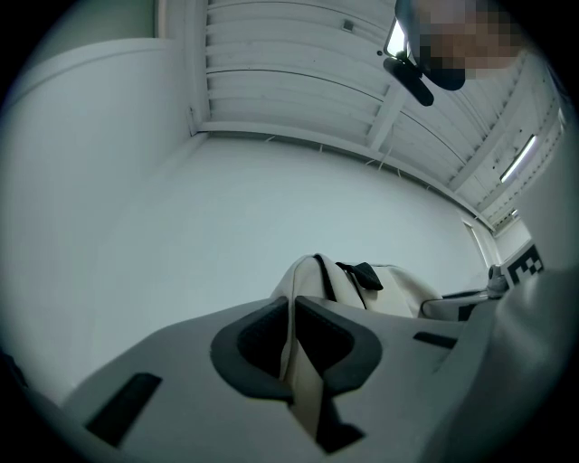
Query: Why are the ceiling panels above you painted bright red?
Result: They aren't red; they're white.
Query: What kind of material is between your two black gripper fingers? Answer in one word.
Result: Fabric
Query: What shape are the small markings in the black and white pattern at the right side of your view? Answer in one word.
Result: Square
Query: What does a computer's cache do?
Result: It keeps frequently used data close at hand so it can be accessed faster.
Query: Looking at this photo, what's the depth of the plain white wall seen at (271, 208)?
Result: approximately 80.1 cm
